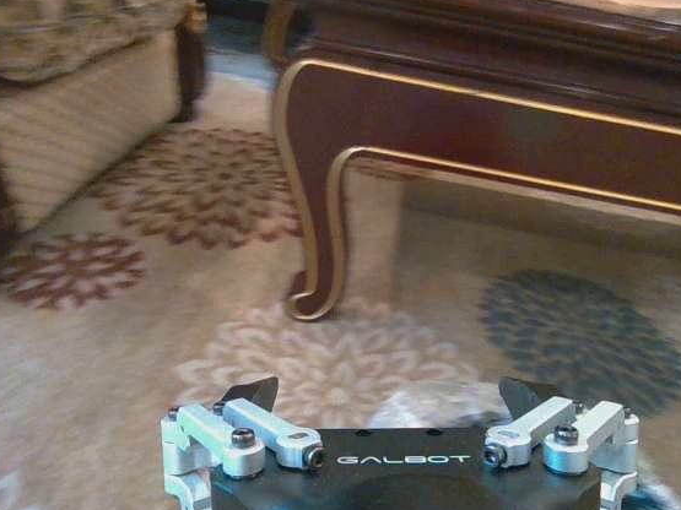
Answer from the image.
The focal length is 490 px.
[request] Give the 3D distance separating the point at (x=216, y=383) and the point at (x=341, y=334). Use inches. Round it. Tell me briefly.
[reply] About 9 inches.
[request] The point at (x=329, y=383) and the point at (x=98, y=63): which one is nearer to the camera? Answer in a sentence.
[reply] That's the point at (x=329, y=383).
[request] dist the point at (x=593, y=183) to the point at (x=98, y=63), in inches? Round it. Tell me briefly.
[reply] approx 35 inches
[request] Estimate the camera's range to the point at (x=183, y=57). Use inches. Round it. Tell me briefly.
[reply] Around 51 inches.
